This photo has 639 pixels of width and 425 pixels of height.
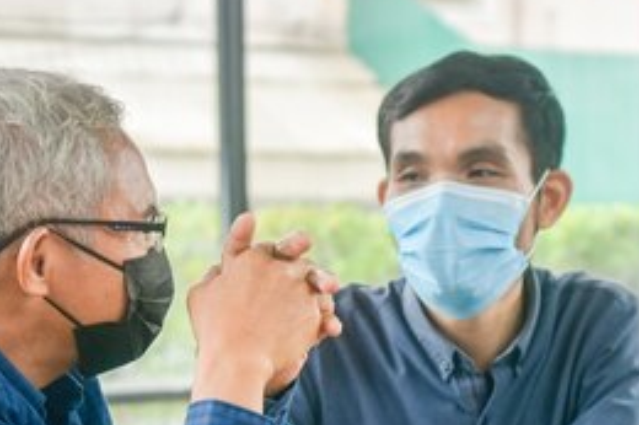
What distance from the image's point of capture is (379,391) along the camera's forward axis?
89.7 inches

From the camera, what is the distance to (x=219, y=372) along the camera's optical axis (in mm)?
1537

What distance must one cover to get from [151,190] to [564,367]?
74 centimetres

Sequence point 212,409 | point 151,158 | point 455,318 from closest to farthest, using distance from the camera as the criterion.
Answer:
1. point 212,409
2. point 455,318
3. point 151,158

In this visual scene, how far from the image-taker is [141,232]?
168 centimetres

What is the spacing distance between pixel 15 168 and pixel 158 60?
1.93 m

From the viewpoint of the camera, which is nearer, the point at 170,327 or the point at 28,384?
the point at 28,384

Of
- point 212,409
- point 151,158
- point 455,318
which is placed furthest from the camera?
point 151,158

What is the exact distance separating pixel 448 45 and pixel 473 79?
60.3 inches

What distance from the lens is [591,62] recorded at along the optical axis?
4047mm

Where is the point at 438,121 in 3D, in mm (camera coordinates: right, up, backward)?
(153, 116, -2365)

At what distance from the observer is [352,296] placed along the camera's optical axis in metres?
2.37

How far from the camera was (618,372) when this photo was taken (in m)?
2.24

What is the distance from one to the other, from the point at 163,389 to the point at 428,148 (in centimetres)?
130

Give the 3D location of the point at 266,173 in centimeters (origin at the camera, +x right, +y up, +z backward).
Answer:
(-10, 8, -364)

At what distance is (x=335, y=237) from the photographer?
3.75 metres

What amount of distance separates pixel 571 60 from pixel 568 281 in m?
1.73

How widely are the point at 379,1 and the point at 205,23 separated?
47cm

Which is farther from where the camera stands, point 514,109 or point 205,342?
point 514,109

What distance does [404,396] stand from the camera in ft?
7.44

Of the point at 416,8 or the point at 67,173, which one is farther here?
the point at 416,8

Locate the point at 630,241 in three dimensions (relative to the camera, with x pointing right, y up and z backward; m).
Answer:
(0.68, -0.06, -4.02)

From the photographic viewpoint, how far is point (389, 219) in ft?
7.87
